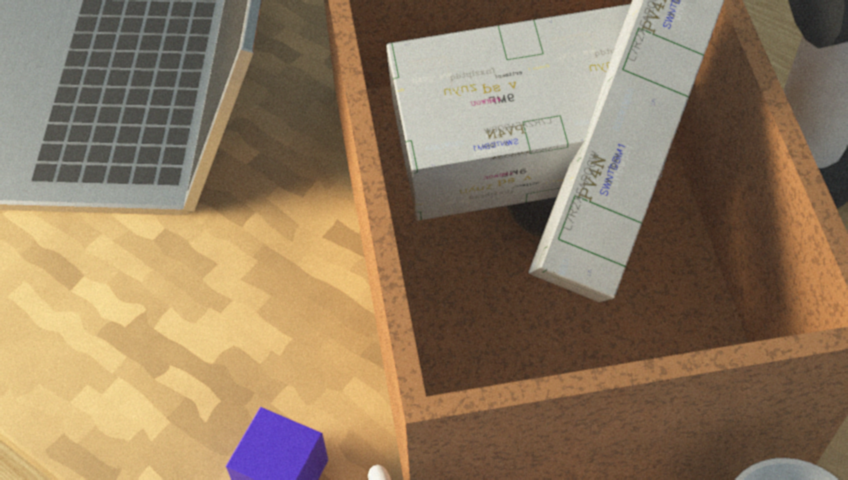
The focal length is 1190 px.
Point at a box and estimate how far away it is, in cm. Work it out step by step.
Location: (499, 108)
Endpoints: (399, 132), (597, 100)
Size in pixels = sqrt((597 - 399)^2 + (132 - 100)^2) = 201 px
True size: about 12.1 cm
Distance from the camera = focal length * true size / size in pixels = 1190 * 12.1 / 201 = 71.6 cm
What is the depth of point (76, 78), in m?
0.942
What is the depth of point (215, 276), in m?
0.853
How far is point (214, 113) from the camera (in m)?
0.796
